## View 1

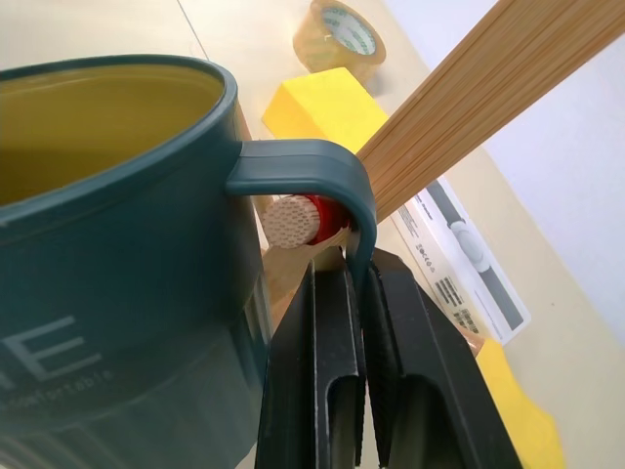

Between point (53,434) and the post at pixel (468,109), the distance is eleven centimetres.
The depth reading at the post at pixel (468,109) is nine centimetres.
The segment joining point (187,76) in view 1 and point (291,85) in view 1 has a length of twenty-six centimetres.
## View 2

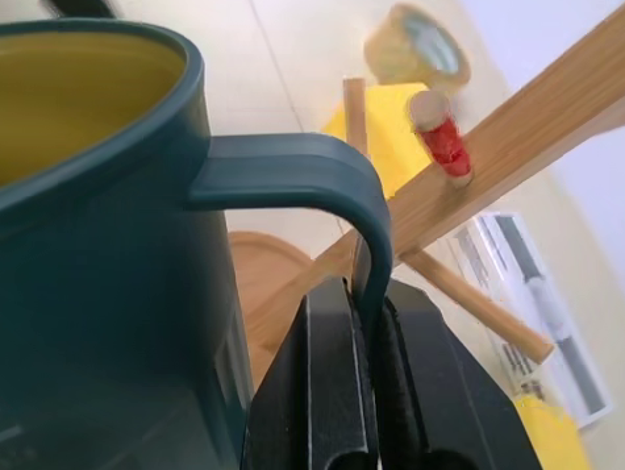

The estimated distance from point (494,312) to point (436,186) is six centimetres.
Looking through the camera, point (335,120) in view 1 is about thirty-four centimetres away.
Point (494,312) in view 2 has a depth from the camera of twenty centimetres.
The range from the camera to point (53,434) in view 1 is seven centimetres.
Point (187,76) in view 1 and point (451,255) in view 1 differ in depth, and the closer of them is point (187,76) in view 1.
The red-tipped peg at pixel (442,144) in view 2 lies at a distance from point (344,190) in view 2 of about seven centimetres.
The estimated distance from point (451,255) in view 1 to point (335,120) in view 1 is sixteen centimetres.
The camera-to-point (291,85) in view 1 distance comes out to thirty-three centimetres.
